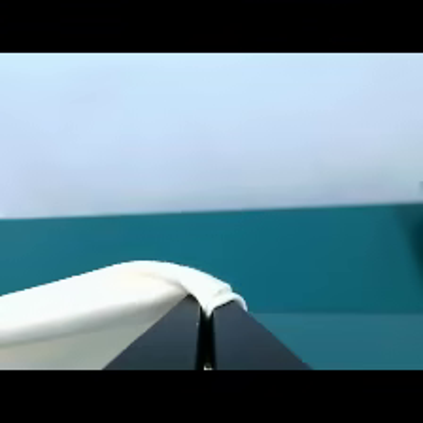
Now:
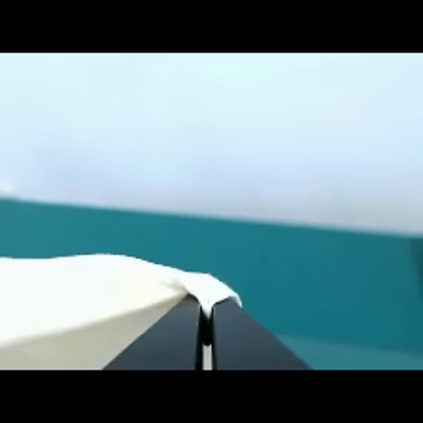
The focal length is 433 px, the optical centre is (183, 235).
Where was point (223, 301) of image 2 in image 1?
on the gripper
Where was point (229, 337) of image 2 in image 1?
on the gripper
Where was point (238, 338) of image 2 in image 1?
on the gripper
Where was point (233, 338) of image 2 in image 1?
on the gripper
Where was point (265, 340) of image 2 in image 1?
on the gripper
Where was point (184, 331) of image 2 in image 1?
on the gripper
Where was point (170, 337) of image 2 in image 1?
on the gripper
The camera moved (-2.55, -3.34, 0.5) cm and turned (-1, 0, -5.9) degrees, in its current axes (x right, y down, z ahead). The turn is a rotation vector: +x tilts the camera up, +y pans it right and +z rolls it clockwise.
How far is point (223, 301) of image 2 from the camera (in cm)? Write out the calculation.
Match in image 1: it moves with the camera, so can't triangulate
Depth ≈ 15.2 cm
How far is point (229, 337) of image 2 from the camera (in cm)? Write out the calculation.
Match in image 1: it moves with the camera, so can't triangulate
Depth ≈ 12.5 cm
